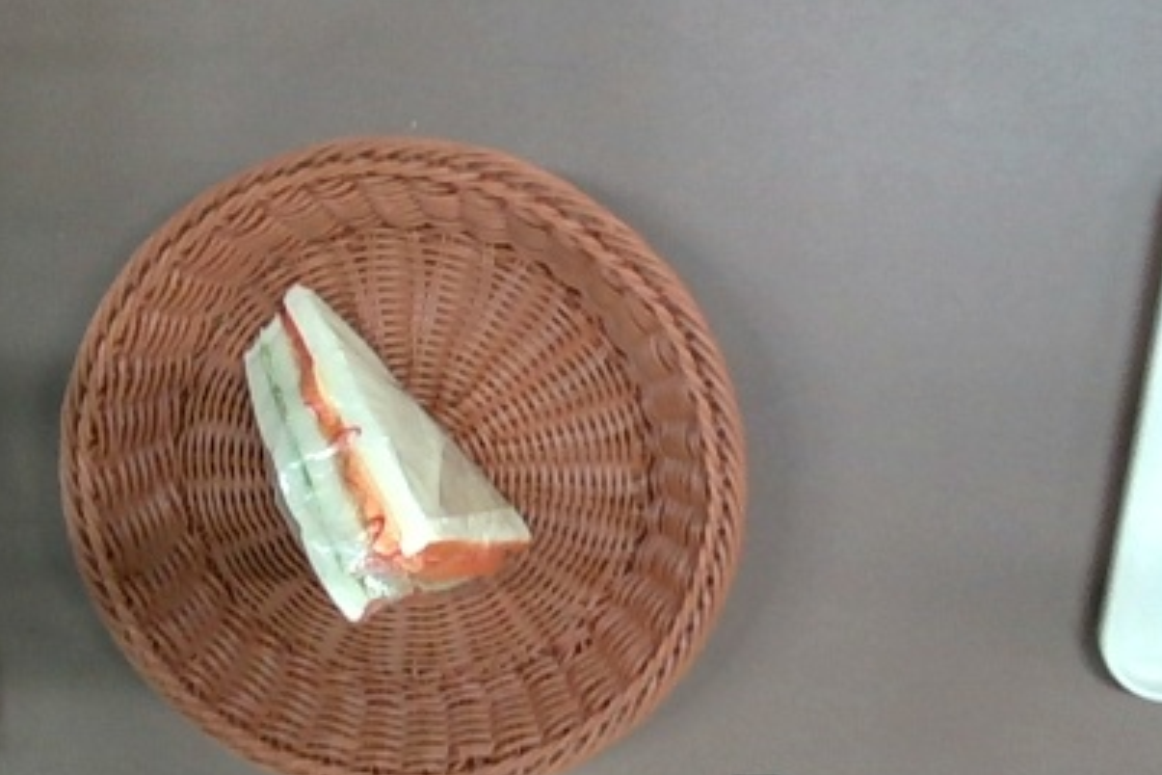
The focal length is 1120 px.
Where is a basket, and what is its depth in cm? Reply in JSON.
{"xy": [573, 678], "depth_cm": 51.7}
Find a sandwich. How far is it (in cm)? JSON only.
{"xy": [374, 461], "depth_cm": 42.4}
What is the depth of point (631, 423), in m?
0.507
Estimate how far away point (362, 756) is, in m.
0.515
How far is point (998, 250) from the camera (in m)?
0.498
